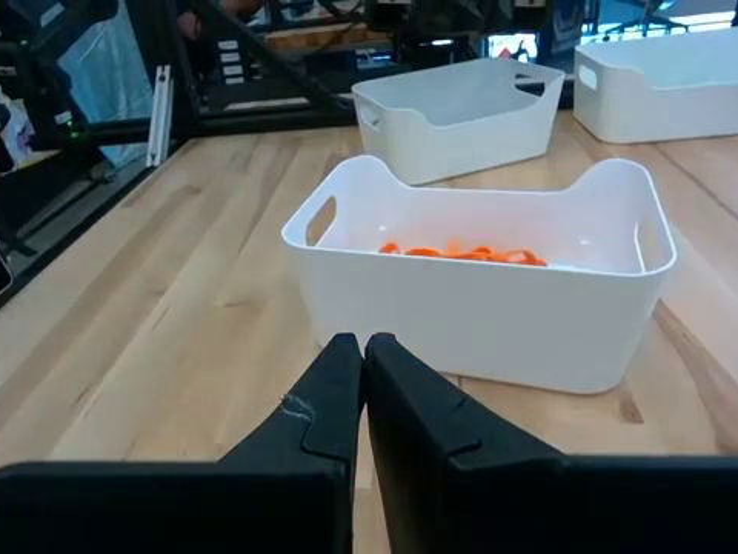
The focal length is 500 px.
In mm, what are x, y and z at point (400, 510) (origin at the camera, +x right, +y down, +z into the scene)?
(5, 36, 79)

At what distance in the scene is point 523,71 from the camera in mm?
584

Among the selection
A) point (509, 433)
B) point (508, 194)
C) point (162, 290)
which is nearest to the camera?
point (509, 433)

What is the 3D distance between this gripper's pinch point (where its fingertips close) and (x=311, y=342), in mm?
218

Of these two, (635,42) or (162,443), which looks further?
(635,42)

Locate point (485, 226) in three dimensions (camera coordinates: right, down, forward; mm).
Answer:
(83, -36, 373)

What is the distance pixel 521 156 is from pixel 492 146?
0.132 ft

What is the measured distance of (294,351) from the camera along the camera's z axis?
1.040ft

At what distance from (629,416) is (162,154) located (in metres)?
0.62

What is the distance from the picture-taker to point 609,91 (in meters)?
0.54

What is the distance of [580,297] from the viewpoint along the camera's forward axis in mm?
234

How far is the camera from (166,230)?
18.90 inches

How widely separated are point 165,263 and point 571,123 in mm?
499

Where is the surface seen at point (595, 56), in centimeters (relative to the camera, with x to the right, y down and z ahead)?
(27.5, -27.0, 63.5)

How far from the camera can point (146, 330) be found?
34.7 cm

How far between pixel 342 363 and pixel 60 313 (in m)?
0.37

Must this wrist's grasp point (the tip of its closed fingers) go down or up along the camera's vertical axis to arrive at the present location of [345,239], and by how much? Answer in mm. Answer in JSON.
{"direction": "up", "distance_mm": 46}

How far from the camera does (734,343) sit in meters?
0.29

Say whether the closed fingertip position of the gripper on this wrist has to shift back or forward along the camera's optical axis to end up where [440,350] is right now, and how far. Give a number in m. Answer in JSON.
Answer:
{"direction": "forward", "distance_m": 0.172}

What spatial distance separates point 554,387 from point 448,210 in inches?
6.03

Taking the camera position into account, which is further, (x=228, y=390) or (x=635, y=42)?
(x=635, y=42)

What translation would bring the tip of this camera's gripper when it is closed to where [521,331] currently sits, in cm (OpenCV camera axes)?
(7.5, 0.9, 14.7)

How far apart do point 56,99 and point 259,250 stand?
570 millimetres

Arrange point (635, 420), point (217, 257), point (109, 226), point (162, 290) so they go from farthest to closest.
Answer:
point (109, 226) → point (217, 257) → point (162, 290) → point (635, 420)

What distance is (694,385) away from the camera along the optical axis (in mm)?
272

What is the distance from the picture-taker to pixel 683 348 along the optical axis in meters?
0.29

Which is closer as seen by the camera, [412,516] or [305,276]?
[412,516]
